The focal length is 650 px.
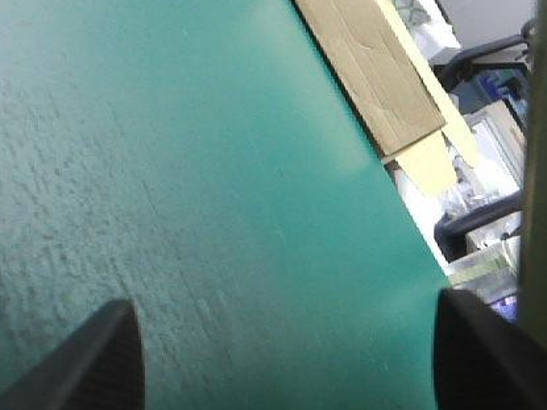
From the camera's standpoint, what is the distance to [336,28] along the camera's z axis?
66.2 cm

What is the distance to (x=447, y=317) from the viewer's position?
0.11 meters

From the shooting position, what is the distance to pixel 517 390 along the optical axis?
0.278 ft

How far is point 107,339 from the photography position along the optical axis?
0.10 metres

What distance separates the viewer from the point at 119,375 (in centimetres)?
10.7

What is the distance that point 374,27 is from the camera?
2.193ft
